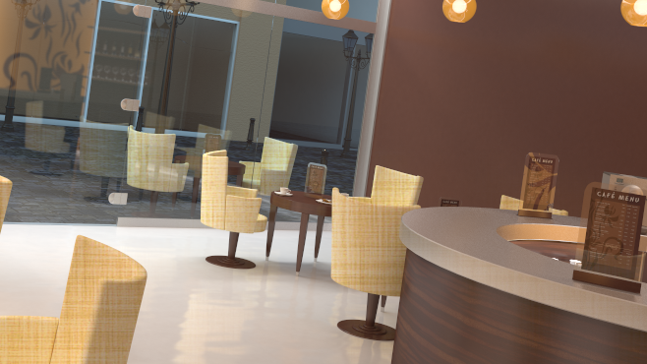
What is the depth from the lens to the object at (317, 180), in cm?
844.5
